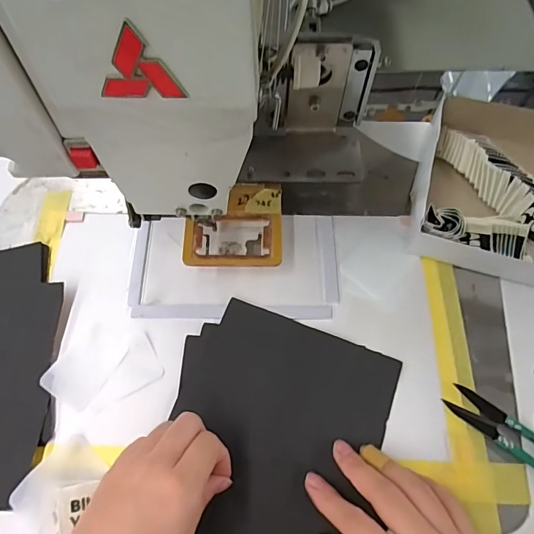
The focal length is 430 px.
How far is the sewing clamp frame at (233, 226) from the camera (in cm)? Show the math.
Edge pixels: (184, 225), (281, 225)
Actual span ≈ 8.2 cm
Span in pixels = 281 - 184 = 97 px
Distance = focal length · actual span / span in pixels = 430 · 8.2 / 97 = 36.4 cm
